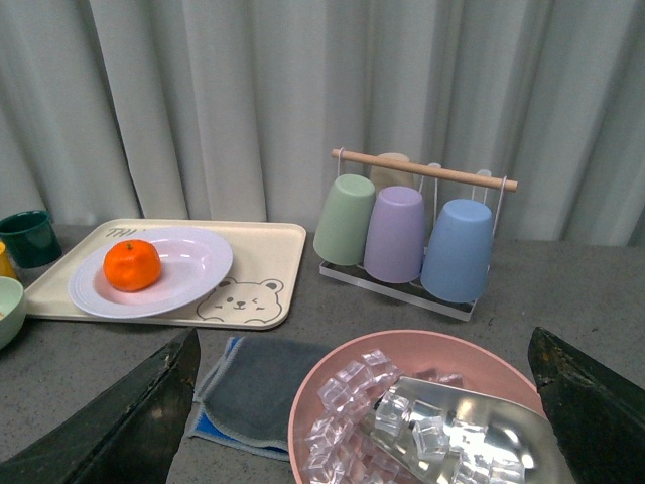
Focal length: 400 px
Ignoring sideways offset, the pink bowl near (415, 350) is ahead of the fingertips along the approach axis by 196 millimetres.
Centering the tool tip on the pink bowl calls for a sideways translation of 76 millimetres right.
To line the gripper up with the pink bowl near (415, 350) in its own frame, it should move 76 millimetres right and 197 millimetres down.
